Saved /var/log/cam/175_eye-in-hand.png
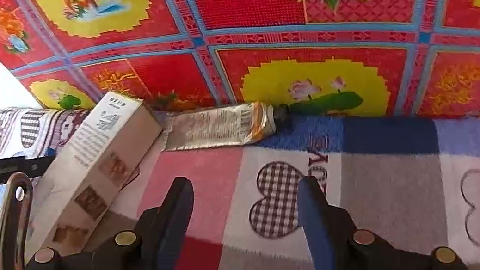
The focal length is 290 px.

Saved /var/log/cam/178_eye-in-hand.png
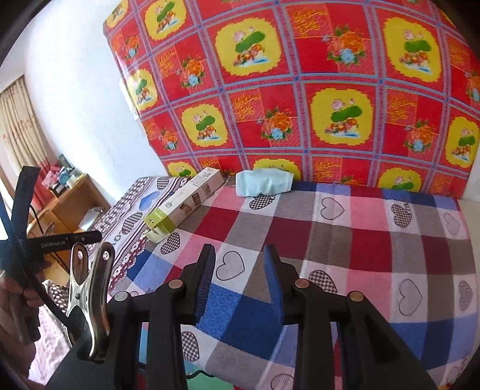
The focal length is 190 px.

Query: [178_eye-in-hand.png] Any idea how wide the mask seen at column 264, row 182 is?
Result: 2.3 in
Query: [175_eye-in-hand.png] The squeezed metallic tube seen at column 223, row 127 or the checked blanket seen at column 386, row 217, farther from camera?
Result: The squeezed metallic tube
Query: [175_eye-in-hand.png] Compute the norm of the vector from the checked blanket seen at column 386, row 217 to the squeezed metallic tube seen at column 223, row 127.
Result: 5.4 in
